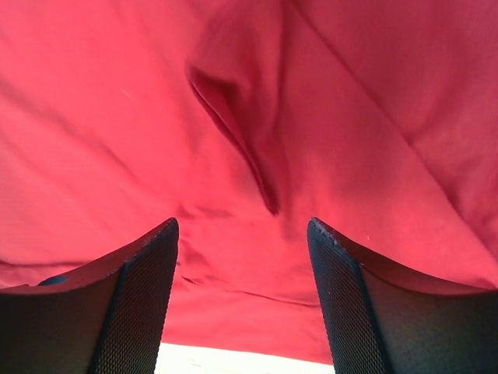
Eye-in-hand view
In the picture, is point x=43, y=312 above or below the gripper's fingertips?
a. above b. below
b
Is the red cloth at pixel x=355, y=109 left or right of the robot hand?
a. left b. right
b
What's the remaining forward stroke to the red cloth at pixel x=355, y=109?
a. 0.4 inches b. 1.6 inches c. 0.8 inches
b
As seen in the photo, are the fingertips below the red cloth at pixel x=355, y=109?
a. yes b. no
a
